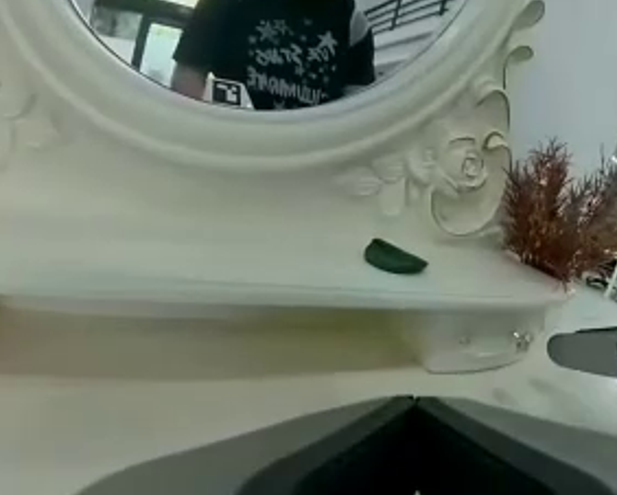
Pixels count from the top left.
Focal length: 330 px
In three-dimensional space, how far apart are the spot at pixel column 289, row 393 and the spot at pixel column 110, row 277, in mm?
about 145 millimetres
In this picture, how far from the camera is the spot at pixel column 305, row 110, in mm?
about 269 millimetres
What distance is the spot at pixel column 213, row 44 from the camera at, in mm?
about 266 millimetres
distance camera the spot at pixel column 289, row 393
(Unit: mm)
about 244 millimetres
